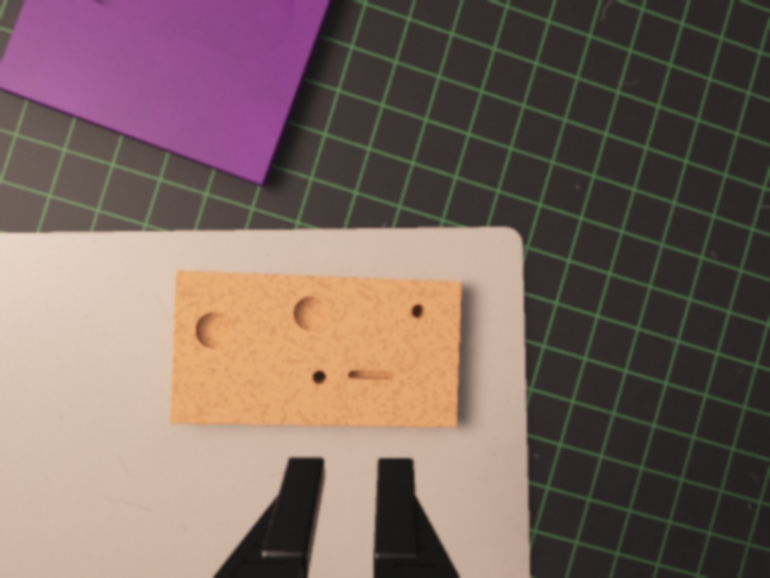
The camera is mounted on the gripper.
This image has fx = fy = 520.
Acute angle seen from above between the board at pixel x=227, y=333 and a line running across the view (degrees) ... 2°
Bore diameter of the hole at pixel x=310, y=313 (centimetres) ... 1.6 cm
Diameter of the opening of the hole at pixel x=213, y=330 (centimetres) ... 1.7 cm
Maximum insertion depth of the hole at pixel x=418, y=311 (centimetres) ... 1.0 cm
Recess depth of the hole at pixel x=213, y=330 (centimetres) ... 0.4 cm
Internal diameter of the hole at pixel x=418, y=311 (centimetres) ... 0.7 cm
